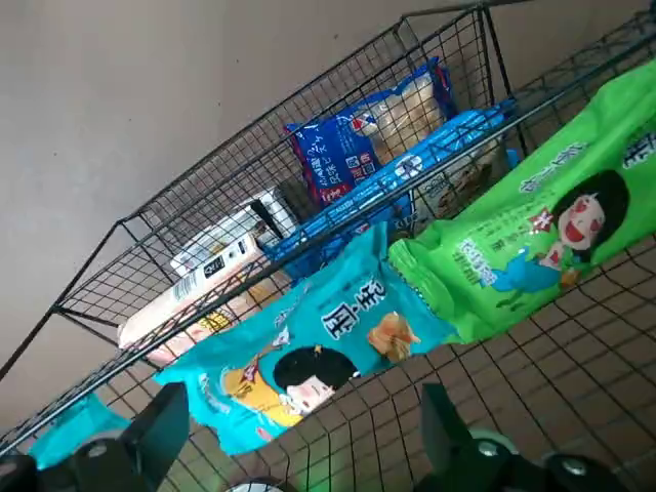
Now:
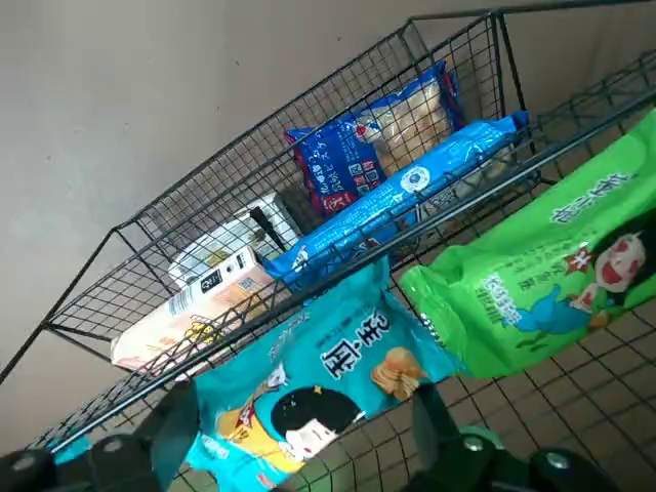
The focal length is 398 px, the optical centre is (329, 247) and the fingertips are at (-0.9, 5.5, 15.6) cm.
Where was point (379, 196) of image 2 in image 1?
[374, 183]
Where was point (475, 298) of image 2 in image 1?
[453, 262]
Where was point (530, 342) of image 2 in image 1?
[508, 302]
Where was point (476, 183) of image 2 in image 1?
[464, 170]
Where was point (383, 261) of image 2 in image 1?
[382, 234]
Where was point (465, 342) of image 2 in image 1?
[452, 308]
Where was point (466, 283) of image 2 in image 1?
[444, 249]
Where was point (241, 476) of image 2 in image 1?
[241, 430]
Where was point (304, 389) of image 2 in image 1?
[305, 348]
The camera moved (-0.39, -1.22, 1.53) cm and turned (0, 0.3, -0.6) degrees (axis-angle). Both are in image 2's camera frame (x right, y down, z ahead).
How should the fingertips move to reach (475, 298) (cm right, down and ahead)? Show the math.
Match in image 1: (453, 262)
Lens distortion: small
With the camera's turn undone = (453, 262) rotated by (0, -0.3, 0.6) degrees = (451, 263)
Disparity in y = 263 - 298 = -35 px
Pixels from centre = 263 - 247 = 16 px
Depth = (focal length · move down - pixels from centre · move ahead) / disparity = (398 · (-1.22) - 16 · 1.53) / (-35) = (-485.56 - 24.48) / (-35) = -510.04 / (-35) = 14.6 cm
Right of the camera = (x - centre x) · depth / focal length = (475 - 329) · 14.6 / 398 = 5.4 cm
Down from the camera = (y - centre y) · depth / focal length = (298 - 247) · 14.6 / 398 = 1.9 cm
From the fingertips = (right, down, depth) - fingertips = (5.4, 1.9, 14.6) - (-0.9, 5.5, 15.6) = (6.3, -3.6, -1.0) cm
Is that point where the fingertips would close? no
